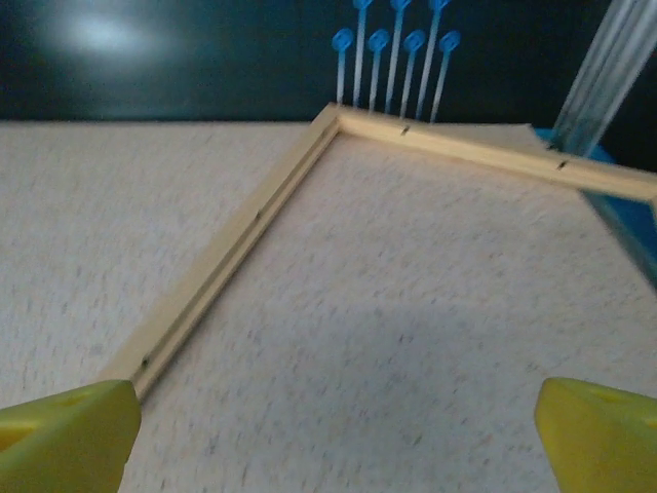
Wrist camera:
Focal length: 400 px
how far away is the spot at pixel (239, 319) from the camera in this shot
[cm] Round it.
27

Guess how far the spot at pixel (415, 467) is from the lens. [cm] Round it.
21

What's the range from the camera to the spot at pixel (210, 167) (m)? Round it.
0.39

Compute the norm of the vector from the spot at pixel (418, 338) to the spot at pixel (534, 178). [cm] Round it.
23

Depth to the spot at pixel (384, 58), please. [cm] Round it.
42

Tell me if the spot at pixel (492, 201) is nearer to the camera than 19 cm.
no

